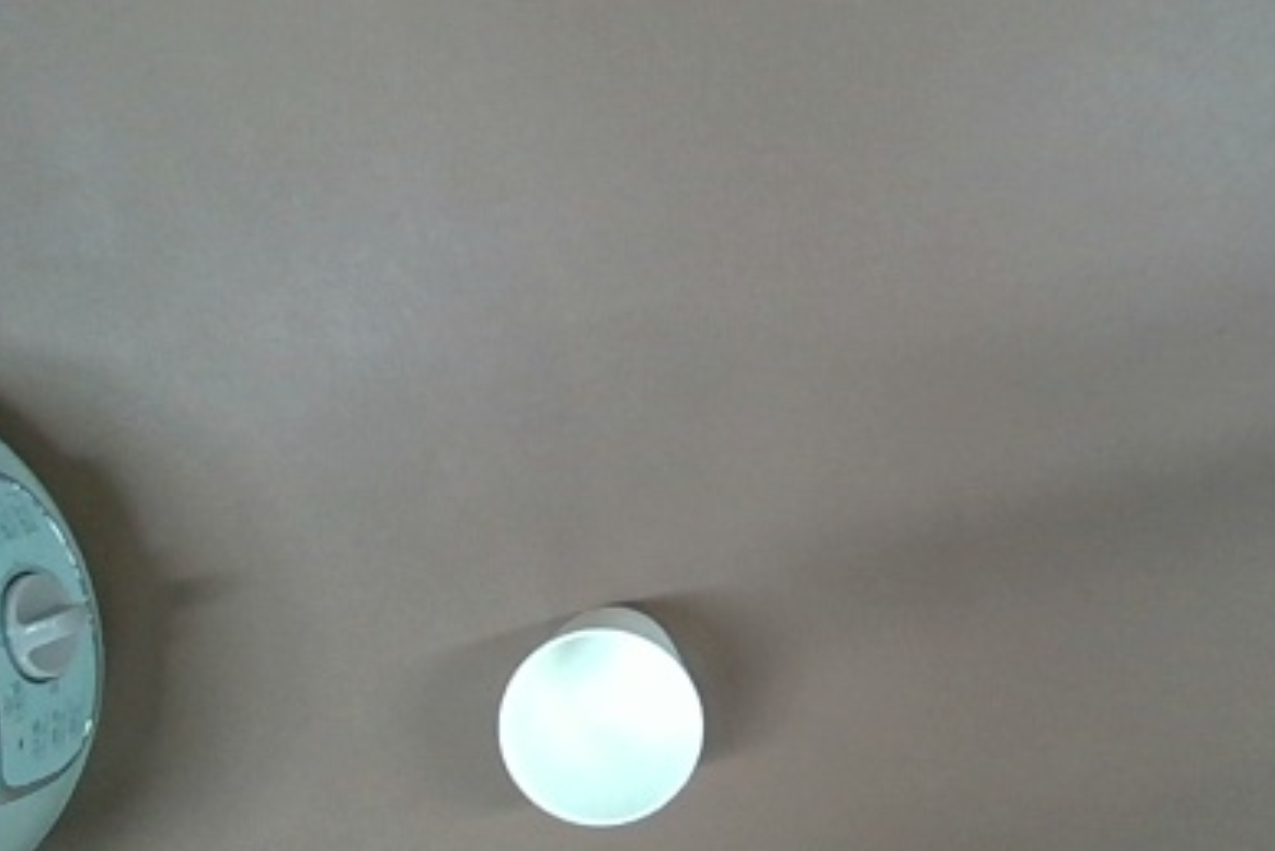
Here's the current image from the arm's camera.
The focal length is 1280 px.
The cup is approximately 80 millimetres in width.
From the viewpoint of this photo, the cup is 482 millimetres away.
